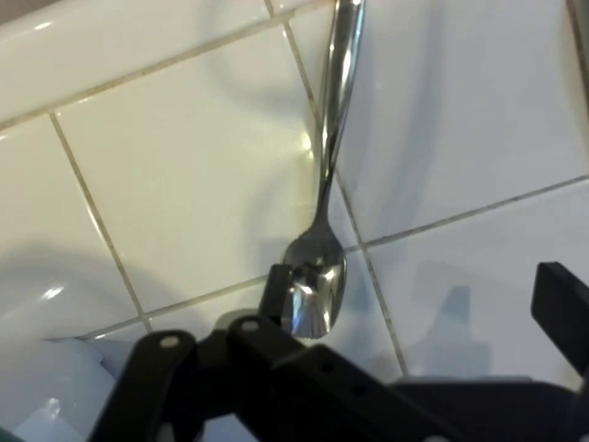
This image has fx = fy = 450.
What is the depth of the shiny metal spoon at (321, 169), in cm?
20.0
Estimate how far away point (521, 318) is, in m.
0.214
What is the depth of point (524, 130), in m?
0.195
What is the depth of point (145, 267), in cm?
21.7
